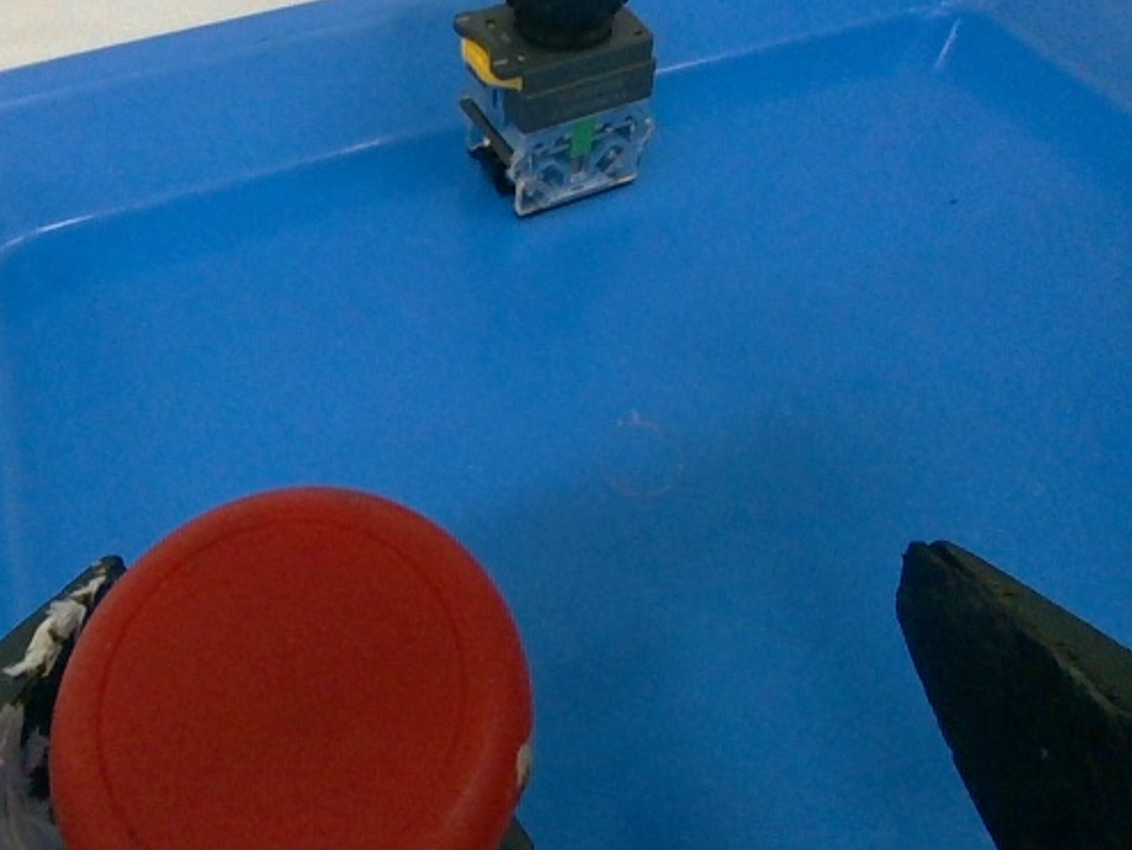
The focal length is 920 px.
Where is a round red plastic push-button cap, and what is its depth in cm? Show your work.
Position in the image: (294, 720)
Edges: (60, 696), (528, 696)
Size in pixels = 528 - 60 = 468 px
Actual size: about 3.7 cm
Depth = focal length * actual size / size in pixels = 920 * 3.7 / 468 = 7.3 cm
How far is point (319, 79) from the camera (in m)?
0.215
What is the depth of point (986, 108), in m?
0.239
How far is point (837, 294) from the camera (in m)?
0.198
